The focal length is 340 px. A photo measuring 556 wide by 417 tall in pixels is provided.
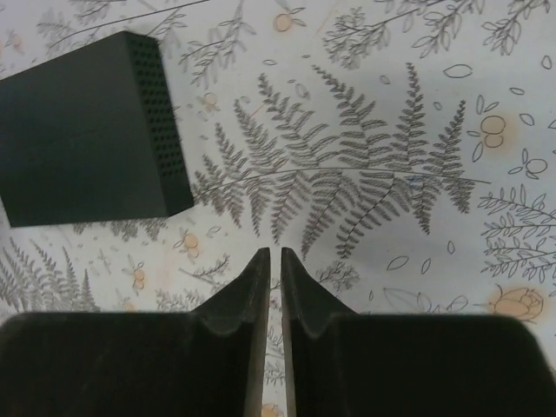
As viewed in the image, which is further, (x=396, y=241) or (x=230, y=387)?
(x=396, y=241)

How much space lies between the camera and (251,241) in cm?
20.5

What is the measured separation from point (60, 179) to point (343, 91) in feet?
0.61

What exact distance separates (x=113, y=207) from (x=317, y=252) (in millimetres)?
127

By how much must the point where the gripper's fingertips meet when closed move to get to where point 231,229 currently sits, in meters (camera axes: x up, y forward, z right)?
(0.009, 0.059, -0.027)

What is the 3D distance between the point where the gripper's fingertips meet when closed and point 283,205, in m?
0.05

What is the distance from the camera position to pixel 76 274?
28.2cm

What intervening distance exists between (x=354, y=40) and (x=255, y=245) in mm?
120

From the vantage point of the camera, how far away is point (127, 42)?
173 mm

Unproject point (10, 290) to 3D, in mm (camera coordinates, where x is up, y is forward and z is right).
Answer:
(-77, 331, -263)

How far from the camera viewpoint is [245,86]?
0.590 ft

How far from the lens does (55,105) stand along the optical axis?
8.01 inches

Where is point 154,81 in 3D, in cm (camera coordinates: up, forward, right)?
(7.2, 18.7, -6.8)

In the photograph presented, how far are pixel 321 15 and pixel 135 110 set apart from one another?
0.11 meters

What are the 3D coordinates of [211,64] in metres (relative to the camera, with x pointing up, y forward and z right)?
(0.080, 0.184, -0.036)

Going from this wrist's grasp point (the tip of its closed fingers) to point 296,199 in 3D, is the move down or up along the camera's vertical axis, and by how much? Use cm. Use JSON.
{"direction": "up", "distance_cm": 2.6}

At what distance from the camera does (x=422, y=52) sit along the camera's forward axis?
0.474 ft

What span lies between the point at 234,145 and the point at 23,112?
14.3 cm

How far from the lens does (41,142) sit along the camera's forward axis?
0.22m

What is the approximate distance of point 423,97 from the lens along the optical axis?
149 millimetres

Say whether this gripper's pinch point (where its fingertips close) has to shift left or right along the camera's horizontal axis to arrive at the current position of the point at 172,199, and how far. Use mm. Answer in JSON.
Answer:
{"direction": "left", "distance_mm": 59}

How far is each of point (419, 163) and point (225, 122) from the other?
104 millimetres

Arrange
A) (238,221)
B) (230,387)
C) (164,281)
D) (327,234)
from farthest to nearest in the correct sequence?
1. (164,281)
2. (238,221)
3. (327,234)
4. (230,387)

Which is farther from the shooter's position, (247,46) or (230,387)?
(247,46)

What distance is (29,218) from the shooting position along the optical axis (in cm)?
24.4

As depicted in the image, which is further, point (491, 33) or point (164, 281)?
point (164, 281)

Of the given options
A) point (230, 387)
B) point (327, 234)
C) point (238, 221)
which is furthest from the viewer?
point (238, 221)
